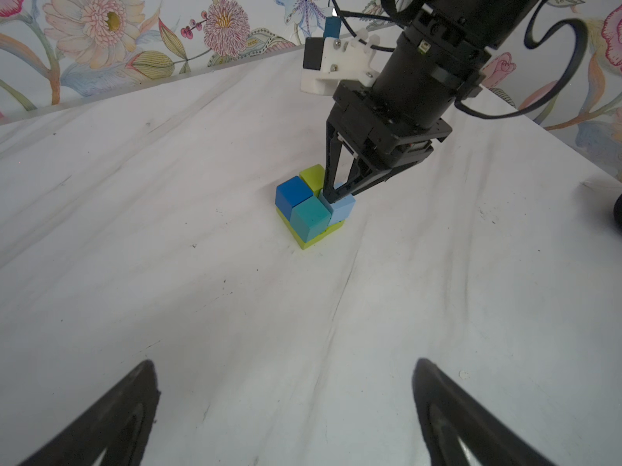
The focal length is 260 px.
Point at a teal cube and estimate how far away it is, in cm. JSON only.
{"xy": [311, 216], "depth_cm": 27.0}
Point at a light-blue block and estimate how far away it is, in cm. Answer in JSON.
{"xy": [340, 209], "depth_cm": 28.1}
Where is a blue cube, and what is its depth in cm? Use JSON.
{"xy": [293, 191], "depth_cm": 28.4}
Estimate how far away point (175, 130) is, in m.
0.374
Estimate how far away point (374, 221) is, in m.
0.331
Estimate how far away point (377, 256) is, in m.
0.306
